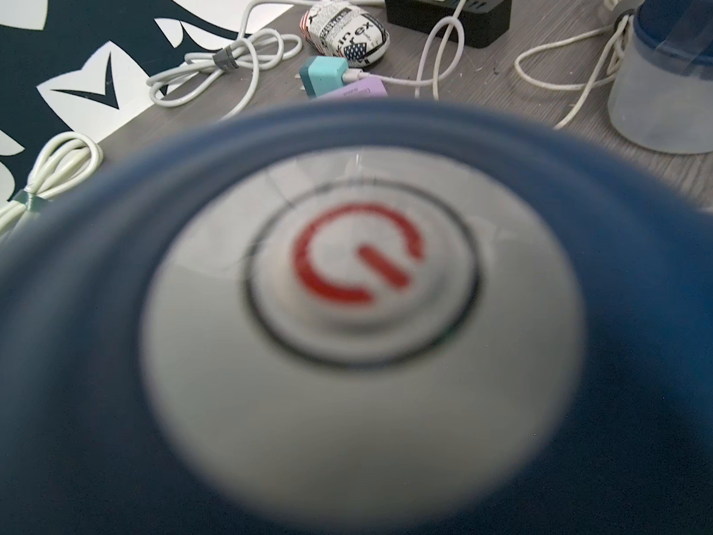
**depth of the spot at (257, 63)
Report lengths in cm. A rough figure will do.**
about 38 cm

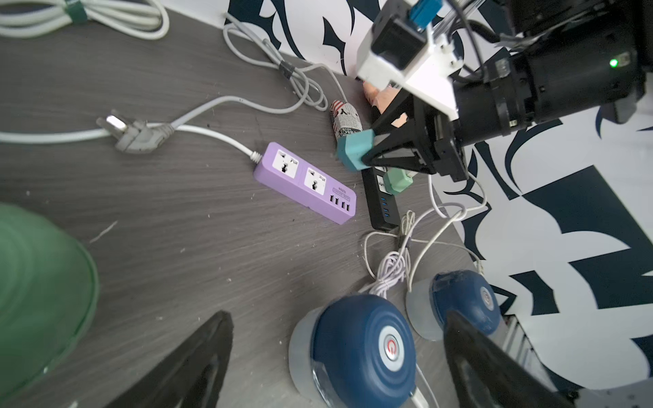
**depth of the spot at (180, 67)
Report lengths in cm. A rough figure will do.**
about 32 cm

